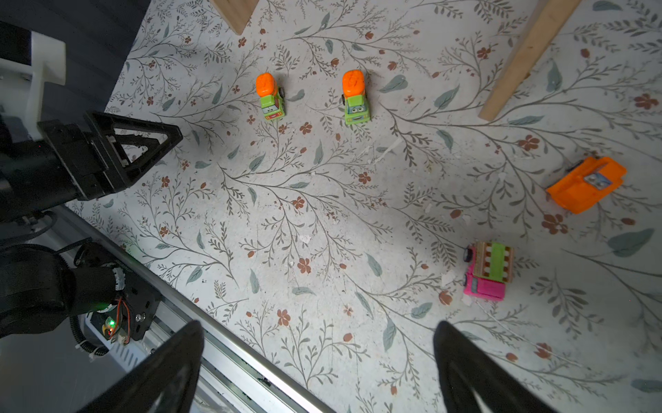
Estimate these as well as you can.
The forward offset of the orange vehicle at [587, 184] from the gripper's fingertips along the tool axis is 0.111 metres.
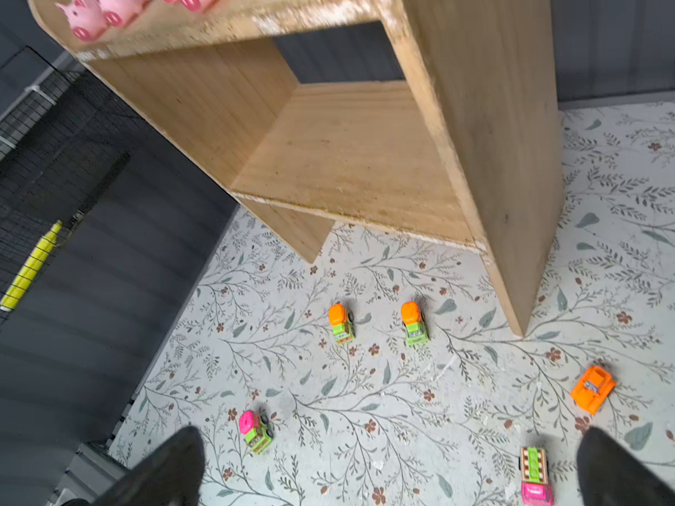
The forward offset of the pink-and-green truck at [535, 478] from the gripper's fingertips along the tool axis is 0.169 metres.
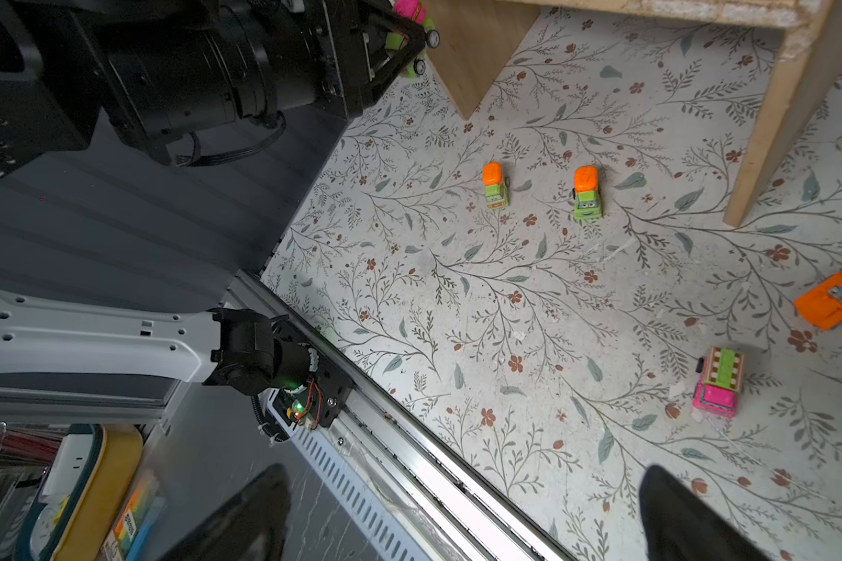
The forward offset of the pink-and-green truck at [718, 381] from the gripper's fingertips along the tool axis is 0.157 metres.
